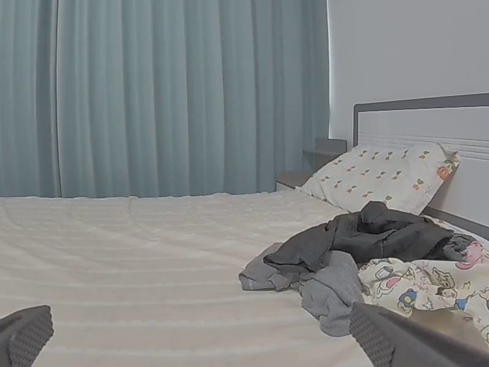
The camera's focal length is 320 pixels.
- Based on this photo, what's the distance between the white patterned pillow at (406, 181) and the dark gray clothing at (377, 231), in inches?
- I get 16.2 in.
